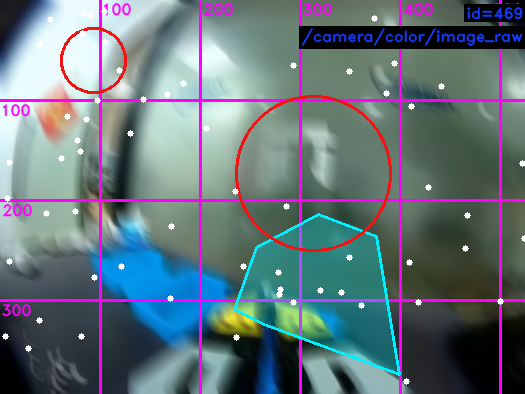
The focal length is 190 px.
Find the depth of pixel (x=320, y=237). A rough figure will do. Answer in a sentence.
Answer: In camera coordinates, pixel (x=320, y=237) has a depth of 16 inches.
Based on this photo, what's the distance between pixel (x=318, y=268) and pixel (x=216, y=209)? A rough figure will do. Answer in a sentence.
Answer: Measured in 3D, the distance from pixel (x=318, y=268) to pixel (x=216, y=209) is 12 inches.
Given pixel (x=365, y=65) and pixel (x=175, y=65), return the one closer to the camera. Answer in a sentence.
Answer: Of pixel (x=365, y=65) and pixel (x=175, y=65), the shallower in depth is pixel (x=365, y=65).
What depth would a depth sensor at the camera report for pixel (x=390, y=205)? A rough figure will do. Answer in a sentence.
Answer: The range from the camera to pixel (x=390, y=205) is 14 inches.
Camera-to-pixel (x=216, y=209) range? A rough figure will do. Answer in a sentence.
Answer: By my estimate, pixel (x=216, y=209) is 20 inches from the camera.
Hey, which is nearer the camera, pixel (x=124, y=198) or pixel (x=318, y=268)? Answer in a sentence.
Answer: Of pixel (x=318, y=268) and pixel (x=124, y=198), the one nearer the lens is pixel (x=318, y=268).
